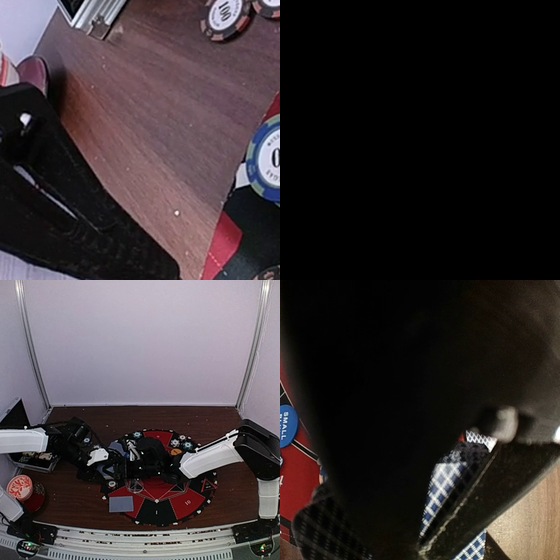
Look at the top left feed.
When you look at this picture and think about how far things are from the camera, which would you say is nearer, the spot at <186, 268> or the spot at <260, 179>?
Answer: spot at <260, 179>
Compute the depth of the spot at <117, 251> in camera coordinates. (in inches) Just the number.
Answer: 3.9
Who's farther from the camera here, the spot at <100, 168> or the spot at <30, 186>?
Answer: spot at <100, 168>
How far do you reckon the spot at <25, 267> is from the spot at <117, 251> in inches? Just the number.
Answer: 0.9
